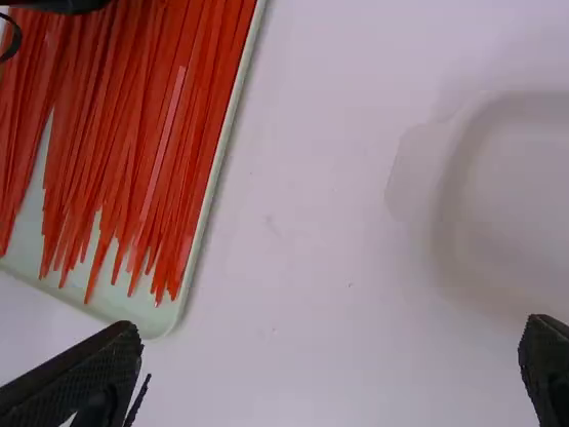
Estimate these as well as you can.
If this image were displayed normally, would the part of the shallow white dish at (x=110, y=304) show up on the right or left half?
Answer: left
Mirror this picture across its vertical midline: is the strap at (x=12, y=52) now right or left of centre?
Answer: right
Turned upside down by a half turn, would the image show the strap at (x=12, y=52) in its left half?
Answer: no
